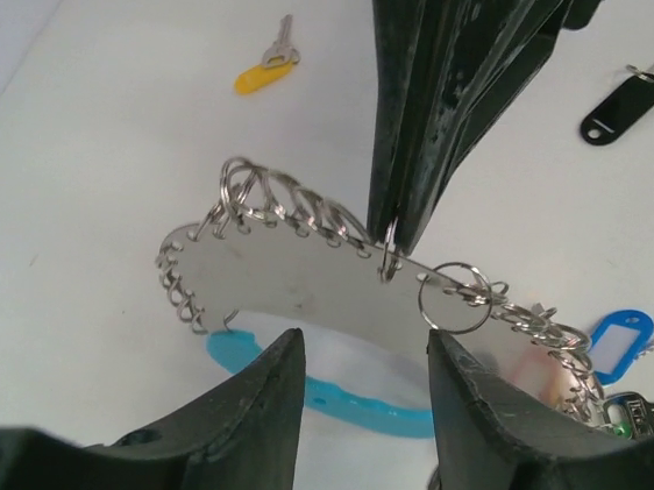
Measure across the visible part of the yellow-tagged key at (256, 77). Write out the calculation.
True size ≈ 4.0 cm
Edge pixels: (235, 88), (283, 64)
Apparent size = √((283 - 235)² + (88 - 64)²) = 54 px
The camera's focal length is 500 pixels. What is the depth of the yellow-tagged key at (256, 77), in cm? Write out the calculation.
Depth = focal length × true size / apparent size = 500 × 4.0 / 54 = 37.0 cm
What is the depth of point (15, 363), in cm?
35.3
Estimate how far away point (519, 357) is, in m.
0.170
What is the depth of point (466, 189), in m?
0.282
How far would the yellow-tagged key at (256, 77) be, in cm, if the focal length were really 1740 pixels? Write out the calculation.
Depth = focal length × true size / apparent size = 1740 × 4.0 / 54 = 128.9 cm
